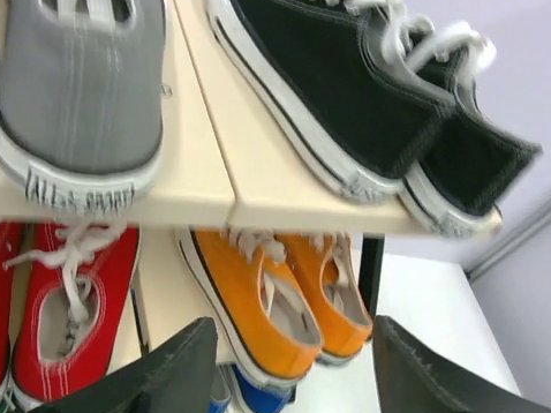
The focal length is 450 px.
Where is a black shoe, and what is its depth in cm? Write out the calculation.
Position in the image: (315, 53)
Edges: (273, 115), (408, 17)
Size in pixels = √((408 - 273)² + (115 - 17)²) = 167 px
Real size ≈ 9.8 cm
Distance = focal length · real size / size in pixels = 450 · 9.8 / 167 = 26.4 cm
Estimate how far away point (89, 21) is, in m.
0.15
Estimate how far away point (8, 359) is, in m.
0.30
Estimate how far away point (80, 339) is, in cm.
29.8
